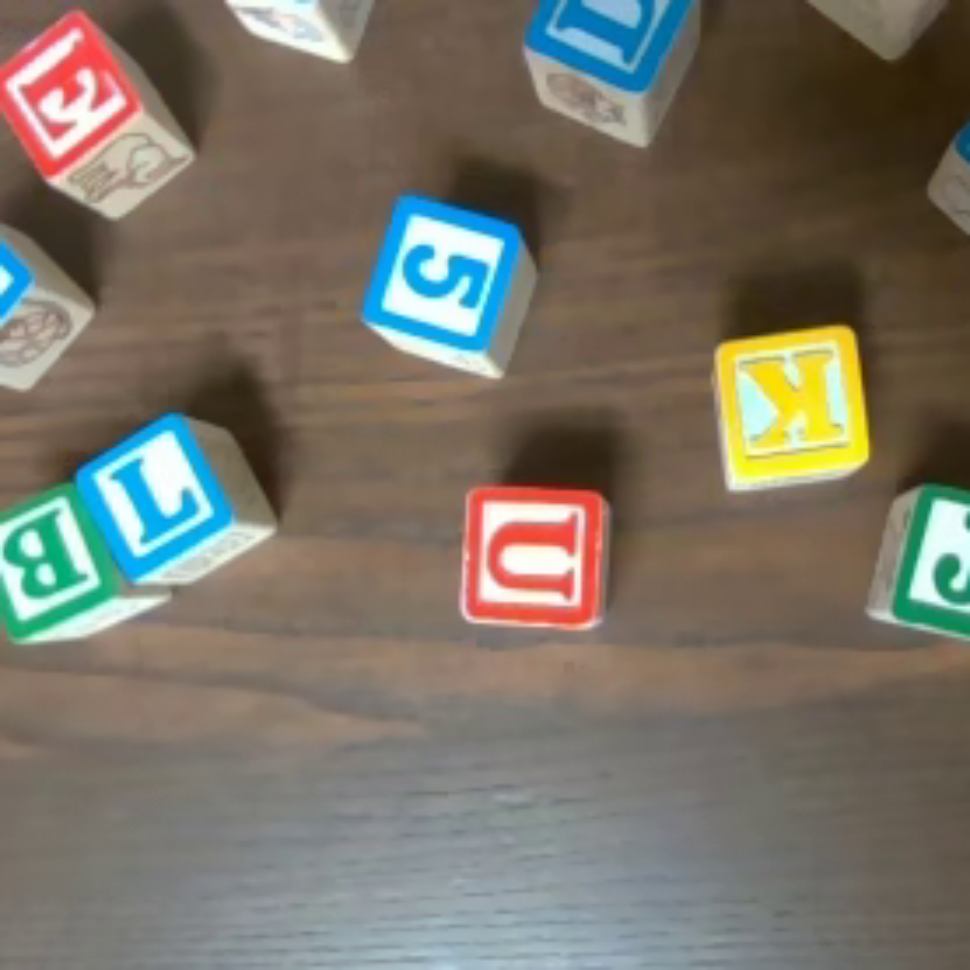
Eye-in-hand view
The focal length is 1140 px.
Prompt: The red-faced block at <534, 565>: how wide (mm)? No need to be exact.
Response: About 31 mm.

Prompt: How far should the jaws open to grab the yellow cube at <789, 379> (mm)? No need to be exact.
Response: About 31 mm.

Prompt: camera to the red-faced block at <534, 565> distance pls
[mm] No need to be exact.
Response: About 252 mm.

